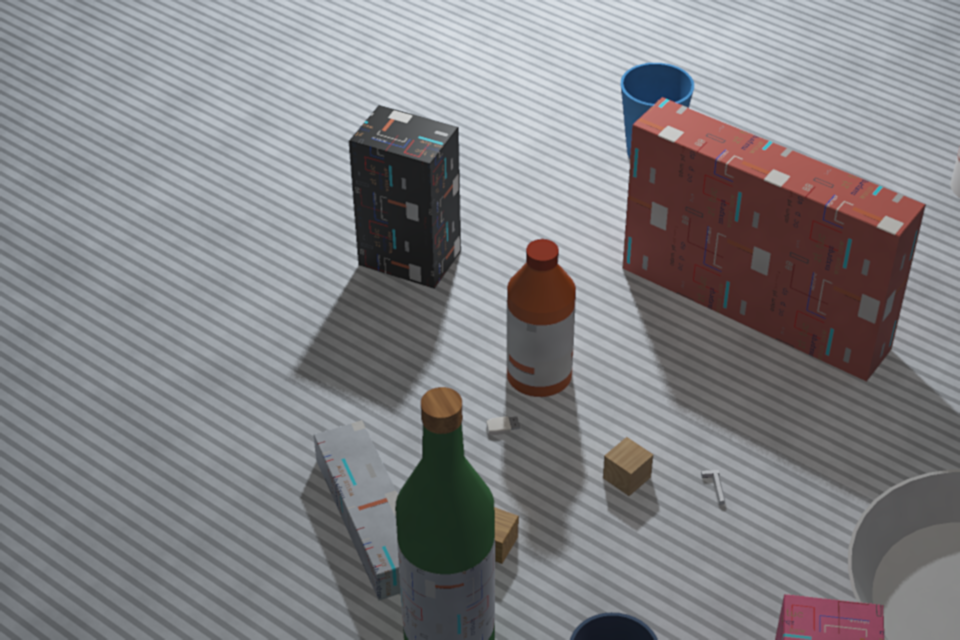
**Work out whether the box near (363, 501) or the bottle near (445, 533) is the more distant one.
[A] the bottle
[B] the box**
[B]

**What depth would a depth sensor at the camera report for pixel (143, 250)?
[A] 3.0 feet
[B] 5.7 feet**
[B]

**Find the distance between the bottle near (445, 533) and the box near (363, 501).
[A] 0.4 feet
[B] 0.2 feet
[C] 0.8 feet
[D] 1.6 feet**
[C]

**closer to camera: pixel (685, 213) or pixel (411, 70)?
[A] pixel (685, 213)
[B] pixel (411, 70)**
[A]

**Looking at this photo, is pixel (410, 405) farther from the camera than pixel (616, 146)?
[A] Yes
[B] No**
[B]

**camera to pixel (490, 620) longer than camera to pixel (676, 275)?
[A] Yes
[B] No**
[B]

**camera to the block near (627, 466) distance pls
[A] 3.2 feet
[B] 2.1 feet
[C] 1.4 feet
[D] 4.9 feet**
[D]

